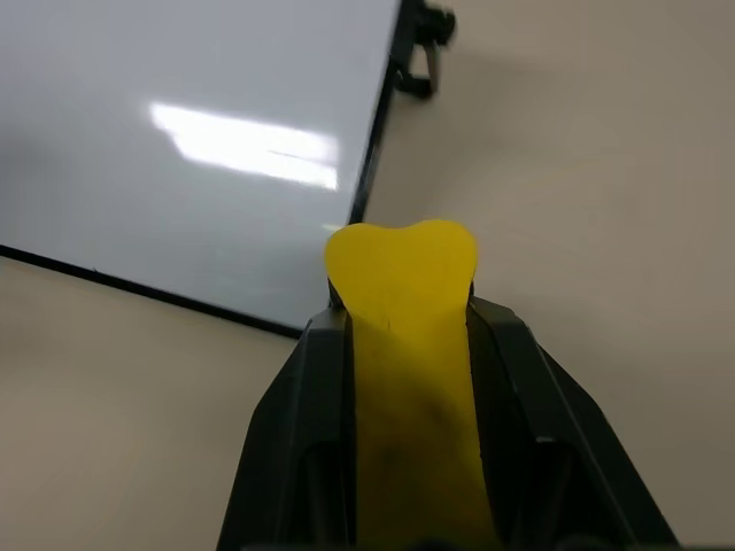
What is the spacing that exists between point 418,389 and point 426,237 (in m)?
0.03

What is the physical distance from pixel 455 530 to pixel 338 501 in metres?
0.03

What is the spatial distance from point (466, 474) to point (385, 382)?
0.02 metres

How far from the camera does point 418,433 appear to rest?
0.08 meters

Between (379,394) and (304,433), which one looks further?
(379,394)

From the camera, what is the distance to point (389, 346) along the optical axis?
8.9 cm

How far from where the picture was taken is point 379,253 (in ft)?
0.33

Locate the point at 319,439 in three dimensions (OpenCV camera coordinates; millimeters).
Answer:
(-6, 22, 61)

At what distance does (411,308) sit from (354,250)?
1.8 cm

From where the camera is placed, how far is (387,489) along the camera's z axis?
0.08 m

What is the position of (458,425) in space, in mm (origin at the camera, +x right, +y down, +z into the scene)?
(18, 28, 83)

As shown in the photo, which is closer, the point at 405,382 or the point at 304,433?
the point at 304,433

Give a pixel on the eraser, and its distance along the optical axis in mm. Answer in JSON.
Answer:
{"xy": [402, 299], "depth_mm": 94}

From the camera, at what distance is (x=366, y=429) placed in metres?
0.08

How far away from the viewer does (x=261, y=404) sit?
6.8 cm

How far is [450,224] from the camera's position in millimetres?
103

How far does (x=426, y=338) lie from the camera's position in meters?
0.09
